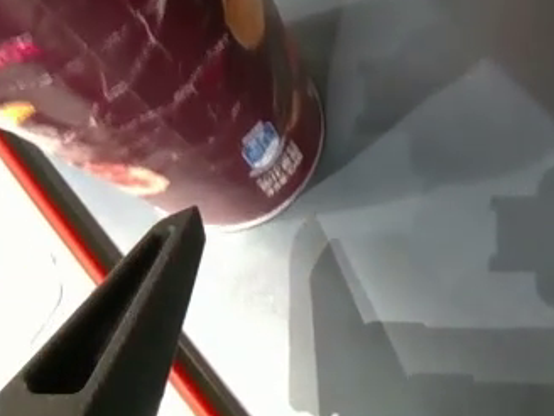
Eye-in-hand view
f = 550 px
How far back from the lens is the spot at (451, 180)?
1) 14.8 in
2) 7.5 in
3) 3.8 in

2) 7.5 in

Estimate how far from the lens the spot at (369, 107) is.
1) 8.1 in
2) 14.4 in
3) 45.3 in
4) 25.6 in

1) 8.1 in

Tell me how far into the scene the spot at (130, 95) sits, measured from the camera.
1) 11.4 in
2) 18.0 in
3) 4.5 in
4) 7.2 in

3) 4.5 in

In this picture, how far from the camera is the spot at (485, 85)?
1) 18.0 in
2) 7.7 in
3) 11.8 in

2) 7.7 in

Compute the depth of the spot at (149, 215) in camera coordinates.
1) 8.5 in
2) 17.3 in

1) 8.5 in

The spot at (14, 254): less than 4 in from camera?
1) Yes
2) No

2) No

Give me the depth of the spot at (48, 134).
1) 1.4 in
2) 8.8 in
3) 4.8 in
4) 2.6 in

3) 4.8 in

